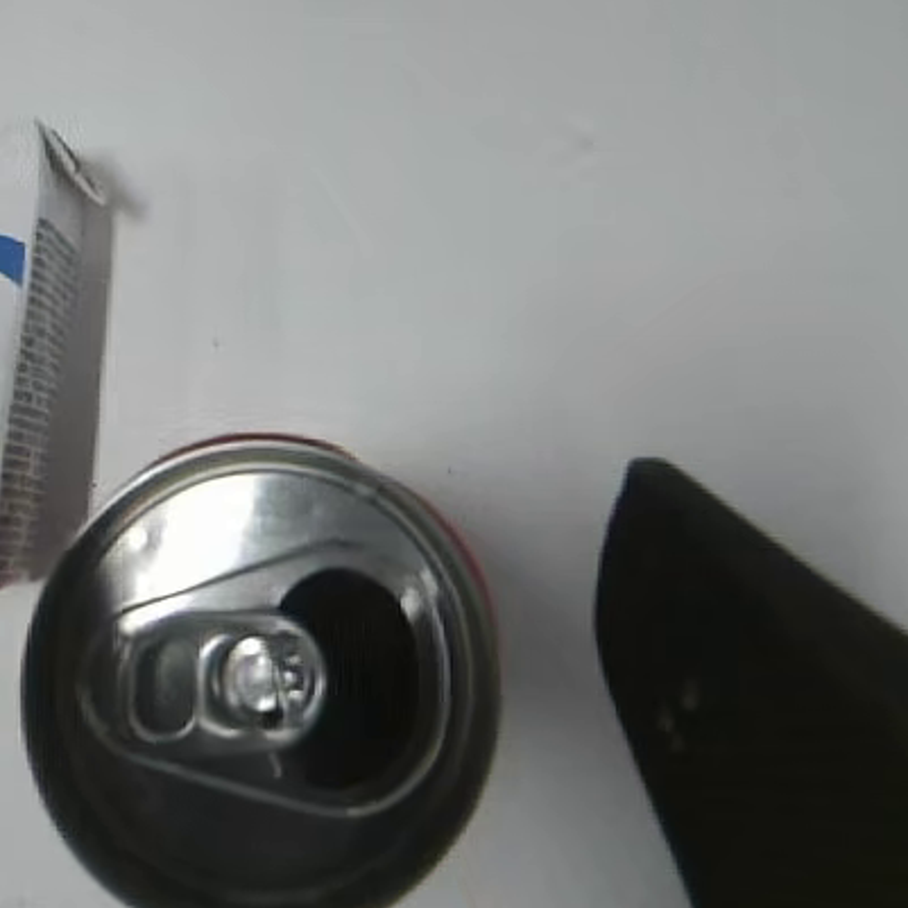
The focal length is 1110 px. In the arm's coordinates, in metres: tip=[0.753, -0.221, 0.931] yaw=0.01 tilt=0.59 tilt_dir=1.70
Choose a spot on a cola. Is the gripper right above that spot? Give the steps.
Cola: at (261, 687)
Spot straight below the gripper: (299, 559)
Gap right in the image: about -0.004 m
Gap up in the image: about -0.013 m
Image right, in the arm's axes = (cos(yaw), sin(yaw)) = (cos(0.01), sin(0.01)) = (1.000, 0.010)
Image up, in the arm's axes = (-sin(yaw), cos(yaw)) = (-0.010, 1.000)
Move = gap right * image right + gap up * image up = -0.004 * (1.000, 0.010) + (-0.013) * (-0.010, 1.000) = (-0.004, -0.013) m
Target = tip + move = (0.753, -0.221) + (-0.004, -0.013) = (0.749, -0.234) m
Length of the move = sqrt((-0.004)^2 + (-0.013)^2) = 0.014 m
Lined up (within 0.02 m)? 0.014 < 0.02, so yes
